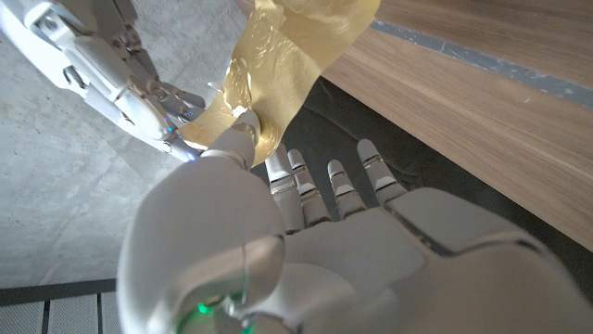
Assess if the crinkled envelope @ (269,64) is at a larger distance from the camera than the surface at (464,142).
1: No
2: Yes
1
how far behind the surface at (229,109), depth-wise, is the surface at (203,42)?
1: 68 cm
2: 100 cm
1
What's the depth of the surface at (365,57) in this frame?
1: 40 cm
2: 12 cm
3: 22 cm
1
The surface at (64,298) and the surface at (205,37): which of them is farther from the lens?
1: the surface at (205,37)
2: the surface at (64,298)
2
